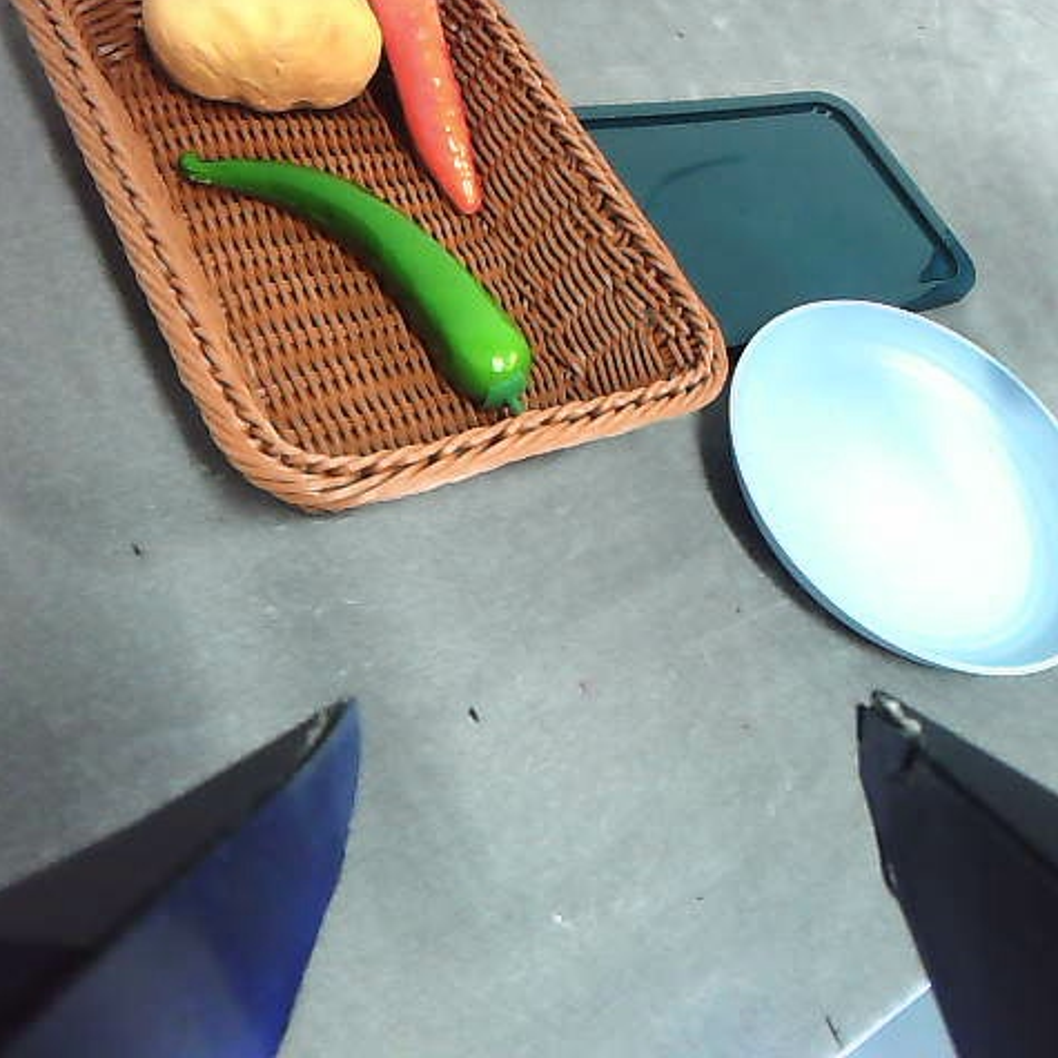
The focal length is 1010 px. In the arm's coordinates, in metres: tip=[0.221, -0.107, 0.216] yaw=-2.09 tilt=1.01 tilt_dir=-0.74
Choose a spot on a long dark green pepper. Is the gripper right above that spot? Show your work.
Long dark green pepper: at (386, 257)
Spot straight below the gripper: (389, 1009)
Error right in the image ≈ -0.039 m
Error up in the image ≈ 0.254 m
Image right, in the arm's axes = (cos(yaw), sin(yaw)) = (cos(-2.09), sin(-2.09)) = (-0.496, -0.868)
Image up, in the arm's axes = (-sin(yaw), cos(yaw)) = (0.868, -0.496)
Move = error right × image right + error up × image up = -0.039 × (-0.496, -0.868) + 0.254 × (0.868, -0.496) = (0.240, -0.092) m
Target = tip + move = (0.221, -0.107) + (0.240, -0.092) = (0.461, -0.199) m
Distance to move = √(0.240² + (-0.092)²) = 0.257 m
Lined up (within 0.02 m)? 0.257 ≥ 0.02, so no
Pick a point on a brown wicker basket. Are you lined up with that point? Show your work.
Brown wicker basket: at (310, 466)
Spot straight below the gripper: (389, 1009)
Error right in the image ≈ -0.049 m
Error up in the image ≈ 0.133 m
Image right, in the arm's axes = (cos(yaw), sin(yaw)) = (cos(-2.09), sin(-2.09)) = (-0.496, -0.868)
Image up, in the arm's axes = (-sin(yaw), cos(yaw)) = (0.868, -0.496)
Move = error right × image right + error up × image up = -0.049 × (-0.496, -0.868) + 0.133 × (0.868, -0.496) = (0.140, -0.023) m
Target = tip + move = (0.221, -0.107) + (0.140, -0.023) = (0.361, -0.130) m
Distance to move = √(0.140² + (-0.023)²) = 0.142 m
Lined up (within 0.02 m)? 0.142 ≥ 0.02, so no
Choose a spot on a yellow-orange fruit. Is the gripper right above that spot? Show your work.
Yellow-orange fruit: at (259, 43)
Spot straight below the gripper: (389, 1009)
Error right in the image ≈ -0.099 m
Error up in the image ≈ 0.325 m
Image right, in the arm's axes = (cos(yaw), sin(yaw)) = (cos(-2.09), sin(-2.09)) = (-0.496, -0.868)
Image up, in the arm's axes = (-sin(yaw), cos(yaw)) = (0.868, -0.496)
Move = error right × image right + error up × image up = -0.099 × (-0.496, -0.868) + 0.325 × (0.868, -0.496) = (0.331, -0.075) m
Target = tip + move = (0.221, -0.107) + (0.331, -0.075) = (0.552, -0.182) m
Distance to move = √(0.331² + (-0.075)²) = 0.339 m
Lined up (within 0.02 m)? 0.339 ≥ 0.02, so no
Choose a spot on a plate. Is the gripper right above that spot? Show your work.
Plate: at (921, 491)
Spot straight below the gripper: (389, 1009)
Error right in the image ≈ 0.221 m
Error up in the image ≈ 0.232 m
Image right, in the arm's axes = (cos(yaw), sin(yaw)) = (cos(-2.09), sin(-2.09)) = (-0.496, -0.868)
Image up, in the arm's axes = (-sin(yaw), cos(yaw)) = (0.868, -0.496)
Move = error right × image right + error up × image up = 0.221 × (-0.496, -0.868) + 0.232 × (0.868, -0.496) = (0.092, -0.307) m
Target = tip + move = (0.221, -0.107) + (0.092, -0.307) = (0.313, -0.414) m
Distance to move = √(0.092² + (-0.307)²) = 0.320 m
Lined up (within 0.02 m)? 0.320 ≥ 0.02, so no
